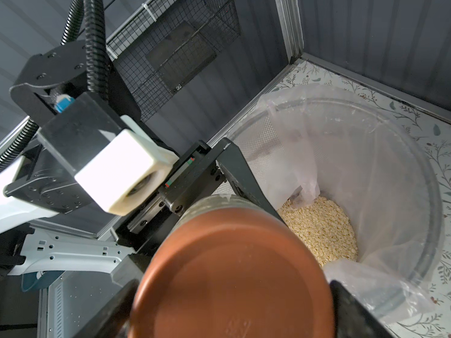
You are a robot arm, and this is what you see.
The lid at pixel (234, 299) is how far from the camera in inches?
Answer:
2.9
